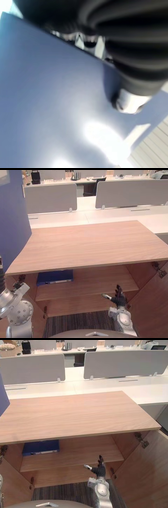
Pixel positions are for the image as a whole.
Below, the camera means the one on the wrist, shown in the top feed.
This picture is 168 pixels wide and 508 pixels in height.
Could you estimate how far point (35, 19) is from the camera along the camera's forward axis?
60 millimetres

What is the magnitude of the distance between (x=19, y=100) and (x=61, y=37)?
6.6 cm

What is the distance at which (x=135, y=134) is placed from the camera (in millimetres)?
188

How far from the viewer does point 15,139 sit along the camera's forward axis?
11.7cm

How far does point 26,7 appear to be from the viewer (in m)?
0.054

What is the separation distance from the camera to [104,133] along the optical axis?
0.533ft

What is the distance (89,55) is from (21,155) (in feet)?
0.465

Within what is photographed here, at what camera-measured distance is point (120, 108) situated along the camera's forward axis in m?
0.128

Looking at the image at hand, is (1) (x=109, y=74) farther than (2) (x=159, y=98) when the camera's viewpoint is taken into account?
No

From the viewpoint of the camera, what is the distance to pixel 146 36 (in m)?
0.058

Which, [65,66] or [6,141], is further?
[6,141]

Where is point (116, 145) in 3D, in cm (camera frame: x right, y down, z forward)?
(6.1, 11.6, 19.3)

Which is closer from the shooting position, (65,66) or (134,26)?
(134,26)

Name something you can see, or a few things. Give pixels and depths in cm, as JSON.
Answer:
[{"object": "blue cover", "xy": [42, 105], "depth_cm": 10.9}]

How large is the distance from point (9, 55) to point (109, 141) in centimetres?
18.4

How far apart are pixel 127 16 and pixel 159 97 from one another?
0.141 meters

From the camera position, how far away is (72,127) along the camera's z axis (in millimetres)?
135

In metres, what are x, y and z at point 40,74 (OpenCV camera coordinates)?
(-0.034, -0.007, 0.083)
